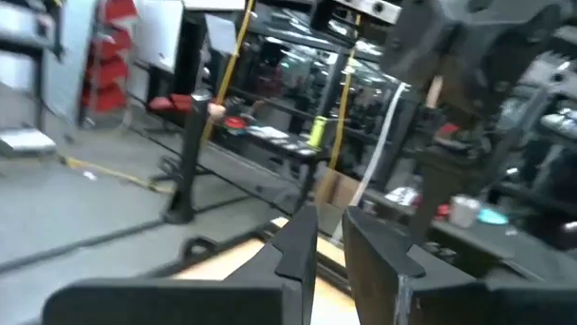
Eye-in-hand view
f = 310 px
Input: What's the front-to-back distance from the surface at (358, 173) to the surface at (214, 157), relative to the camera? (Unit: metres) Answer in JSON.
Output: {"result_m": 0.70}
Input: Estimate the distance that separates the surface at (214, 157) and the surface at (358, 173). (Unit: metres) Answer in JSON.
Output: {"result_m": 2.01}
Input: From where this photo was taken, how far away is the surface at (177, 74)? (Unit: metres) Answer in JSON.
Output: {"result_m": 4.51}
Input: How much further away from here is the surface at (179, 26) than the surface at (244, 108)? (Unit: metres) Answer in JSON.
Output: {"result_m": 1.30}
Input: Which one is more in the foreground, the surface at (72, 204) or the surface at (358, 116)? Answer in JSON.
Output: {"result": "surface at (72, 204)"}
